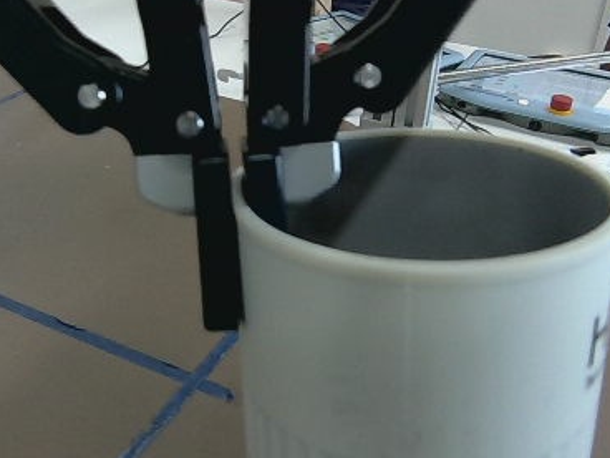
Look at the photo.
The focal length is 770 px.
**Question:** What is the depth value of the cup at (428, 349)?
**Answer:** about 13.4 centimetres

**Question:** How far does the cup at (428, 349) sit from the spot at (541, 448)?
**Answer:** about 3.8 centimetres

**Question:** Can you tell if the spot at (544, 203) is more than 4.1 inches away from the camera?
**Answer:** yes

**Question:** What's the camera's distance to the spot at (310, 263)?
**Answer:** about 13.9 centimetres

